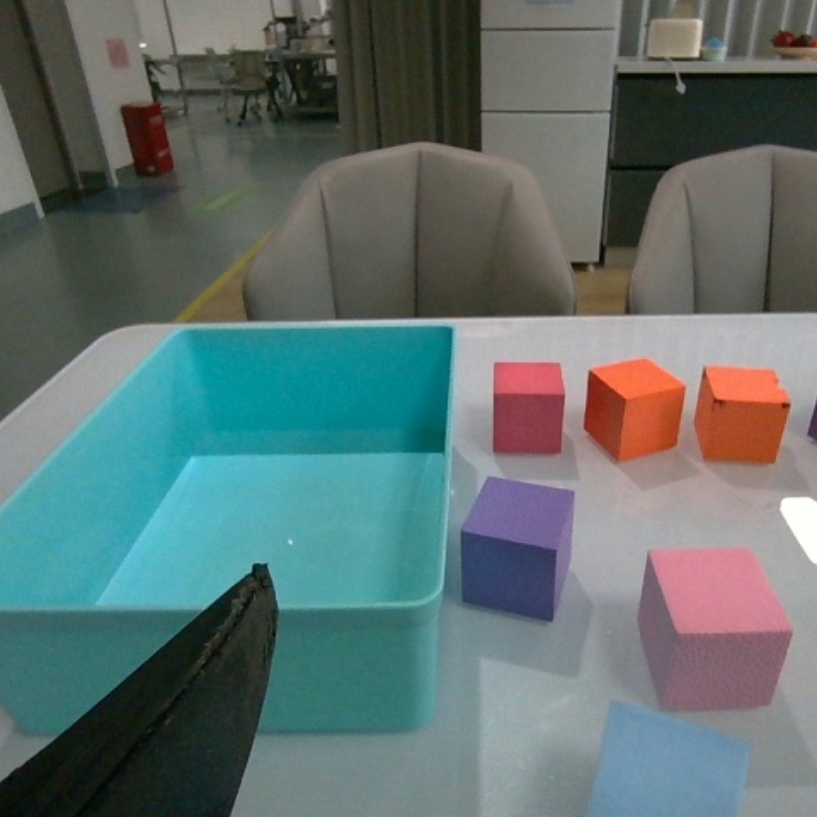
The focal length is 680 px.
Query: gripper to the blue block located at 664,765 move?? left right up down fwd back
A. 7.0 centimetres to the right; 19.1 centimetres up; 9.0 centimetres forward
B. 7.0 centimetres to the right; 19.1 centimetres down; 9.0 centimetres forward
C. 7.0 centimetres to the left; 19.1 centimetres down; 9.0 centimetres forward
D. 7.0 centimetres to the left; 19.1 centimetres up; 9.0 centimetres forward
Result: B
